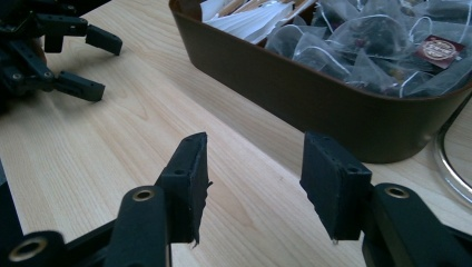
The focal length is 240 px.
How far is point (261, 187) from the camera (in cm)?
17.1
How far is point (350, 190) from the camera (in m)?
0.071
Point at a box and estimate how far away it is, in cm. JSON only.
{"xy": [384, 126], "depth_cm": 13.5}
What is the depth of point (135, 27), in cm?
35.7
